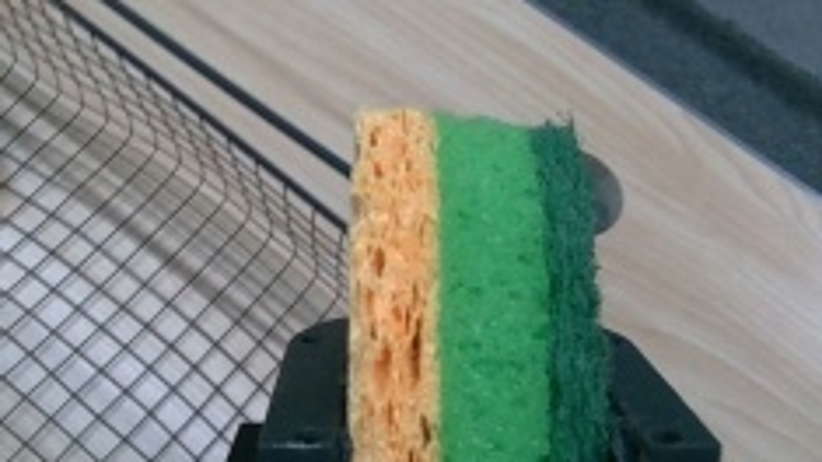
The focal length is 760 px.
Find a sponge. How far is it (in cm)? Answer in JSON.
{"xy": [477, 379], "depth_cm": 7.4}
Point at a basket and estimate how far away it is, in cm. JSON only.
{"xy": [36, 358], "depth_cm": 29.7}
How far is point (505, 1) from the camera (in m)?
0.404
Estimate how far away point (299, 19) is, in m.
0.380
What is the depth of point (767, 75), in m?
1.224
